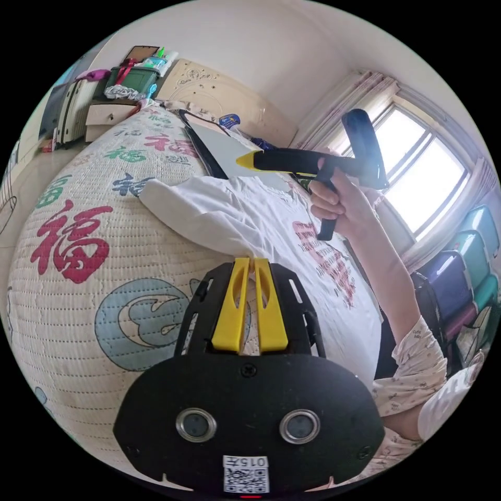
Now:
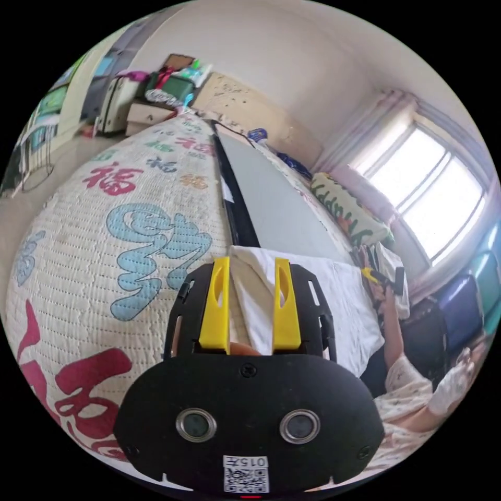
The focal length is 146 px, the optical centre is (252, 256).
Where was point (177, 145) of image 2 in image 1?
[148, 148]
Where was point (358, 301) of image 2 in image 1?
[366, 300]
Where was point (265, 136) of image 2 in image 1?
[238, 121]
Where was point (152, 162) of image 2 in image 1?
[121, 184]
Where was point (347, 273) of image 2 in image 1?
[353, 273]
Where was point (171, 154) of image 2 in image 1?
[145, 164]
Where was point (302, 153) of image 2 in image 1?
[277, 136]
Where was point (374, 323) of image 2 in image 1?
[379, 314]
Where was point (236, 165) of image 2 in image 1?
[226, 166]
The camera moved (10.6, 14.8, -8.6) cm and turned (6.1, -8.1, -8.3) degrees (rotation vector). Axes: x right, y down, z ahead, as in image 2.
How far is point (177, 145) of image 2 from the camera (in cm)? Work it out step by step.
Match in image 1: (148, 148)
Lens distortion: too large to triangulate
Depth by eye ≈ 55.0 cm
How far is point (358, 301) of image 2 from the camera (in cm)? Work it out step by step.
Match in image 1: (366, 300)
Lens distortion: too large to triangulate
Depth by eye ≈ 54.8 cm
